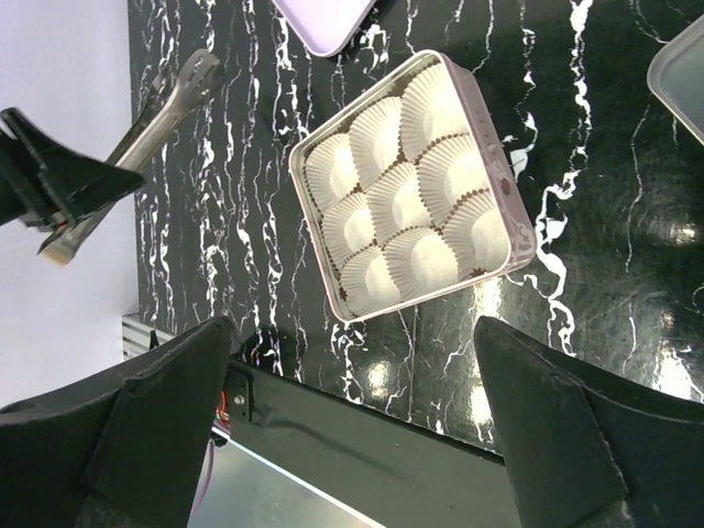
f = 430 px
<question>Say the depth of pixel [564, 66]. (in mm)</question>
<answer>319</answer>
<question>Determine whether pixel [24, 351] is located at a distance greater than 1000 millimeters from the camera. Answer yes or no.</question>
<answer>no</answer>
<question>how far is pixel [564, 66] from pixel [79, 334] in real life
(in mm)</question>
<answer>861</answer>
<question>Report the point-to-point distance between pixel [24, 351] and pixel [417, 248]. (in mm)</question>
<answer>725</answer>
